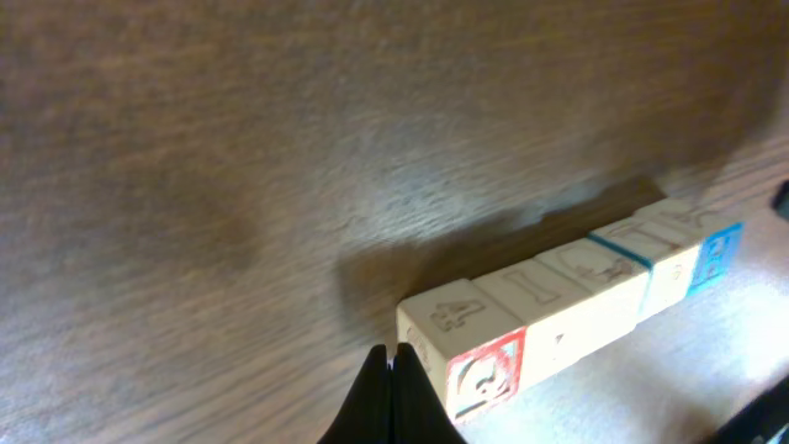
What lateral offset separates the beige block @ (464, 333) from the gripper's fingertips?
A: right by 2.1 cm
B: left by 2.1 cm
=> A
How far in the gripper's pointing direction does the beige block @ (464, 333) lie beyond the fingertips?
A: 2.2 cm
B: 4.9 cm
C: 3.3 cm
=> A
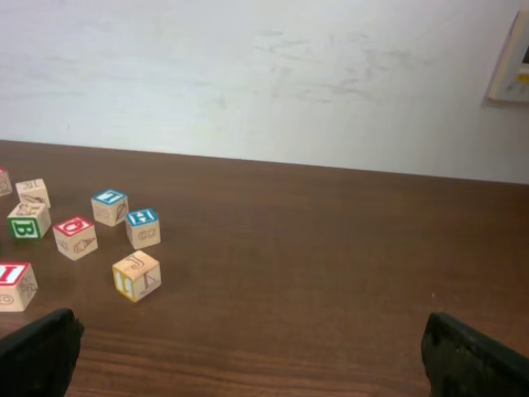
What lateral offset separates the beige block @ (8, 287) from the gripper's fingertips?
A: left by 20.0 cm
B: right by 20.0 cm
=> A
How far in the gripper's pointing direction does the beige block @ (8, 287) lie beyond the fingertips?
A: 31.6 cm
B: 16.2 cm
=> B
